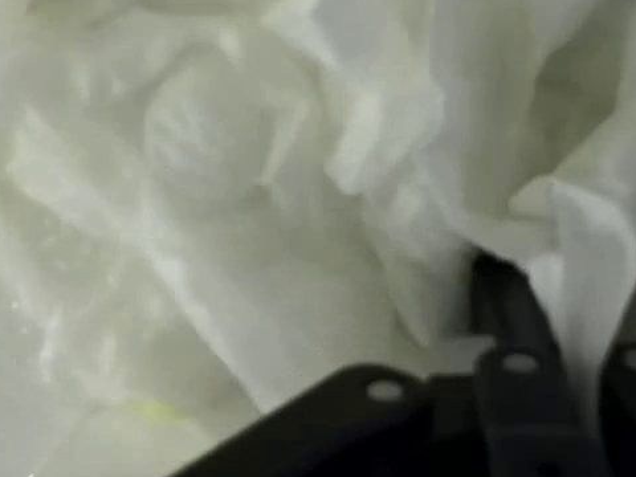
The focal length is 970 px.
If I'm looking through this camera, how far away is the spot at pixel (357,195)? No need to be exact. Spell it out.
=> fifteen centimetres
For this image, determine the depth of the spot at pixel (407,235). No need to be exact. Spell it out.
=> fifteen centimetres
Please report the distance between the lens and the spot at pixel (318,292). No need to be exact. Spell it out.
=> sixteen centimetres
